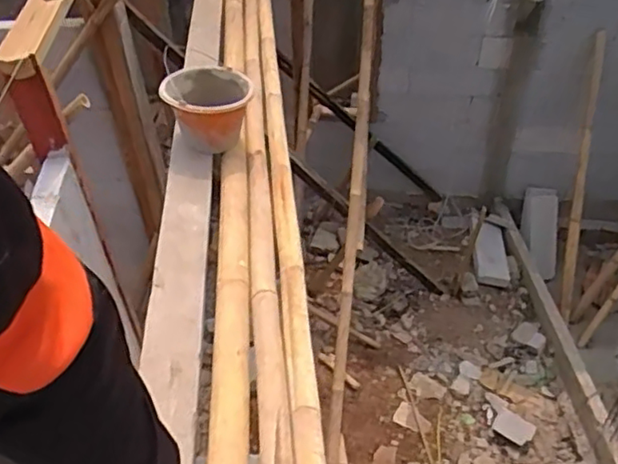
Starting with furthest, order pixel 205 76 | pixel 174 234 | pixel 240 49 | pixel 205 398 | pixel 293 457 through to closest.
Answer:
pixel 240 49, pixel 205 76, pixel 174 234, pixel 205 398, pixel 293 457

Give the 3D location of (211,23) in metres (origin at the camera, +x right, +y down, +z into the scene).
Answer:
(-0.400, -0.853, 2.526)

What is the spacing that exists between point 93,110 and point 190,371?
6.016 feet

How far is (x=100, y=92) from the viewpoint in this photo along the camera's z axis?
2.654 m

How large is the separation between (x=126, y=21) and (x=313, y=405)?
6.775 ft

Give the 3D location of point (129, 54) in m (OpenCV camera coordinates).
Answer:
(-0.782, -0.772, 2.687)

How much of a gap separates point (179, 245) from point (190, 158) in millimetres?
351

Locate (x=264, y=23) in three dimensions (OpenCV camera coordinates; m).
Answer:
(-0.171, -0.795, 2.351)

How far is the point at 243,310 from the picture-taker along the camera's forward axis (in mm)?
1340

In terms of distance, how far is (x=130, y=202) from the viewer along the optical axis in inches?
108.32

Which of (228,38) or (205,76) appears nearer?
(205,76)

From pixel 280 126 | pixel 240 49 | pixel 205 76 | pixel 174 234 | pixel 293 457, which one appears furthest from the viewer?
pixel 240 49

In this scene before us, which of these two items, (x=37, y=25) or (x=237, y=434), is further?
(x=37, y=25)

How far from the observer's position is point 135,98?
2699 millimetres

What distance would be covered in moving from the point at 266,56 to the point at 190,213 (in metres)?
0.863

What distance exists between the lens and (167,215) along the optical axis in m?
1.494

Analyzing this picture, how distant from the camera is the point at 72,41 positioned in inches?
87.40

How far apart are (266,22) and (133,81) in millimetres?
718

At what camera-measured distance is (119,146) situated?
275.1cm

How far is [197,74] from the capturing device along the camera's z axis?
175.2 cm

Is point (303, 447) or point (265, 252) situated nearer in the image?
point (303, 447)

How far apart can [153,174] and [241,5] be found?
836mm

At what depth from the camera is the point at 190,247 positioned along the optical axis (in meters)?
1.443
